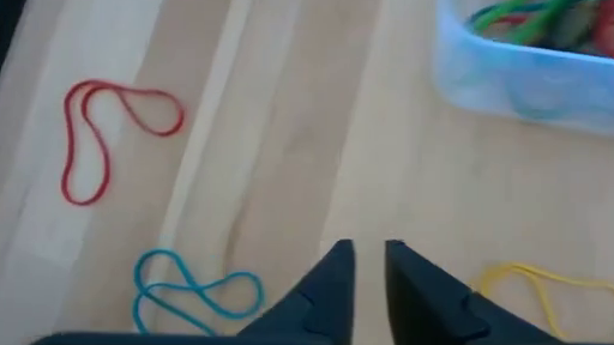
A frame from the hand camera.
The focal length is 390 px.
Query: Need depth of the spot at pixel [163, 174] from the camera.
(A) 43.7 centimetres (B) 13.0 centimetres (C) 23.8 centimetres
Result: C
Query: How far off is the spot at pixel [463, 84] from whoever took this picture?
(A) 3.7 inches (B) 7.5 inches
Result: B
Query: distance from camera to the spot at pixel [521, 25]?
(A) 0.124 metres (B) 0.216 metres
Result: B
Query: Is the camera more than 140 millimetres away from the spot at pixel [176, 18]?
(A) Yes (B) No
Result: A
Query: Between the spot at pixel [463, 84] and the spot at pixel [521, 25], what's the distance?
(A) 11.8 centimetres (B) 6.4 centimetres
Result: B
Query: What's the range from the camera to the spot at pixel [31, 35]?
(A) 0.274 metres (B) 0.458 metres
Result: A
